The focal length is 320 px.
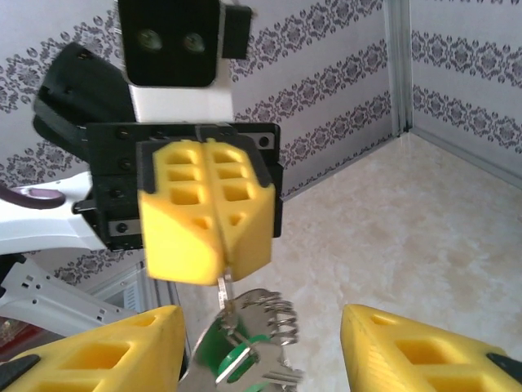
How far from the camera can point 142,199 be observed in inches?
4.45

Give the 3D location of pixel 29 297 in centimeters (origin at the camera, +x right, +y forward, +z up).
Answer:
(-28.8, 39.3, -12.2)

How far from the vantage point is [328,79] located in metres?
0.76

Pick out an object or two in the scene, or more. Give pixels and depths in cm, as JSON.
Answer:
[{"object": "light green plastic tag", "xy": [235, 355], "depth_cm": 9.9}]

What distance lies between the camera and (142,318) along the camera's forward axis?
0.271 feet

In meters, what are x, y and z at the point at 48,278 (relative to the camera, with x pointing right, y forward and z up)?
(-0.287, 0.429, -0.106)

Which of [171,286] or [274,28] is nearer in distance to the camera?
[274,28]

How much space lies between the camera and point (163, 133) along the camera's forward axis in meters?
0.16

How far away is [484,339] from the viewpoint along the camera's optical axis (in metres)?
0.46

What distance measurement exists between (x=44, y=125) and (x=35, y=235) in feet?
0.44

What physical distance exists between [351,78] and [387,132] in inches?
8.64

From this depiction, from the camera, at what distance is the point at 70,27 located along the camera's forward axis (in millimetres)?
526

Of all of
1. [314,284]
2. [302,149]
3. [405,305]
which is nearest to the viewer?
[405,305]

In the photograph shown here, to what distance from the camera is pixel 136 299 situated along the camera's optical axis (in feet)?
2.44

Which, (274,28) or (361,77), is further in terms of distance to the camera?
(361,77)

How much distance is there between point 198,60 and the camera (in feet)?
0.49

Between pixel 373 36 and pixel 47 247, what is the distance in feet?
2.52

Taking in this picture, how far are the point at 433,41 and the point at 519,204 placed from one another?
0.38 meters
